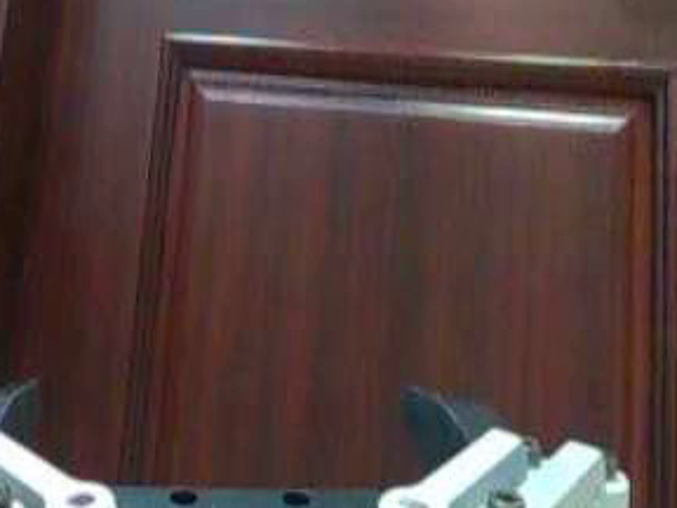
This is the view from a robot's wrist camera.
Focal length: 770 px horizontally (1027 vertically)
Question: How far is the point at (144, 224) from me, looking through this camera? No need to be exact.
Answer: 0.69 meters

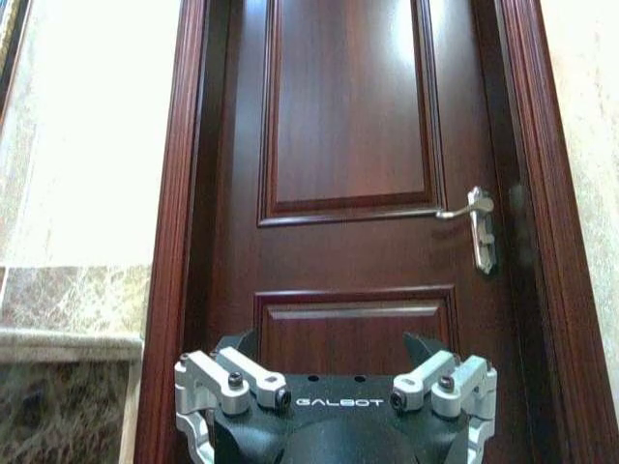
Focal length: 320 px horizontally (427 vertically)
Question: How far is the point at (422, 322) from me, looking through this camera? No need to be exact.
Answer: 0.67 meters

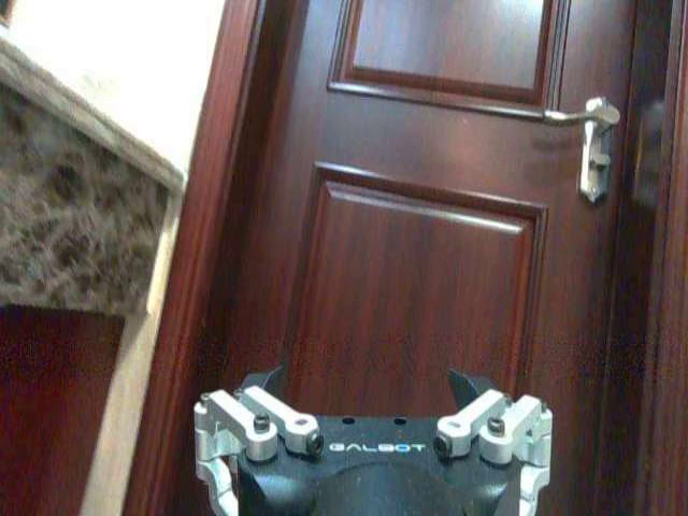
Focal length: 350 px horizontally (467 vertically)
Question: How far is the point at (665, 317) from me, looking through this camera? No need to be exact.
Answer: 0.48 meters

